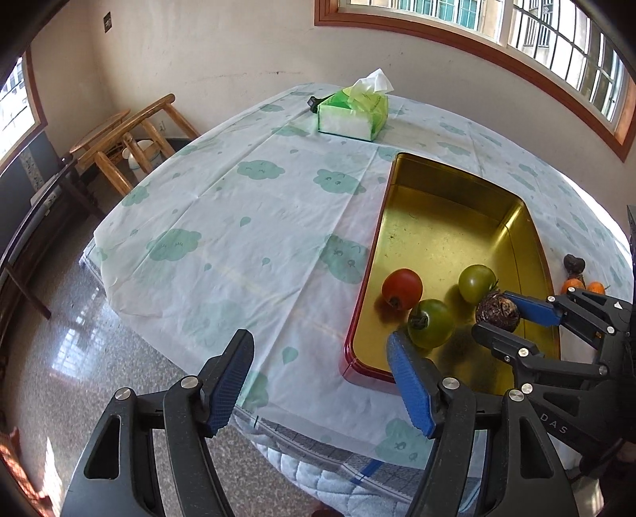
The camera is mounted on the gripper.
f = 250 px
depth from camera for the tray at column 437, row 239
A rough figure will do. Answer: about 23 cm
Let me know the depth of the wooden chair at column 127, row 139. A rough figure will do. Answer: about 46 cm
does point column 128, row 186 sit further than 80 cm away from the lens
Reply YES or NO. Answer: NO
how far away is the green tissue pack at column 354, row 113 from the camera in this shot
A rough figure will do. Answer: about 32 cm
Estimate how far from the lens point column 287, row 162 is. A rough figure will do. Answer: about 31 cm
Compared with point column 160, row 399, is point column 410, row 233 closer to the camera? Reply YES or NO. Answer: NO
